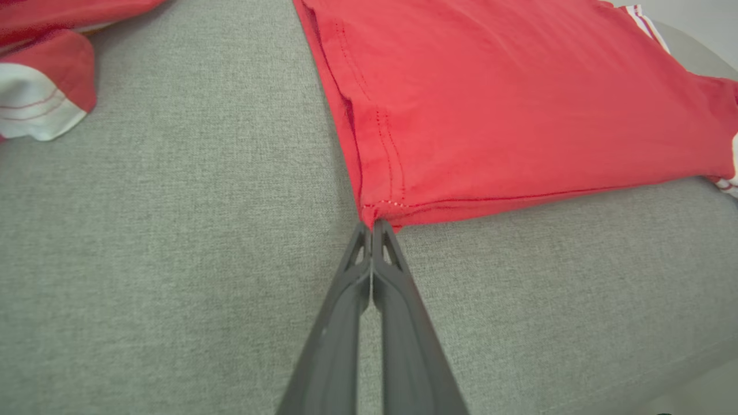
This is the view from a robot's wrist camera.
Depth difference? the spot at (644,285) vs. the spot at (140,225). (Unit: cm)
4.4 centimeters

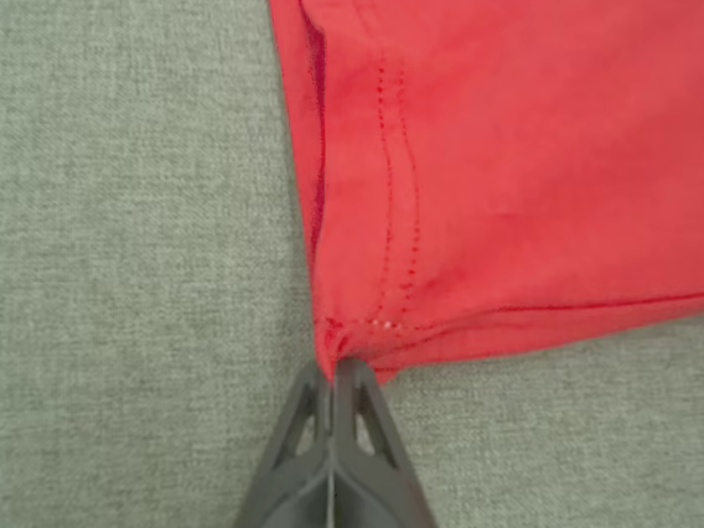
Depth difference? the red garment @ (650,97) vs. the spot at (15,308). (Unit: cm)
4.8 centimeters

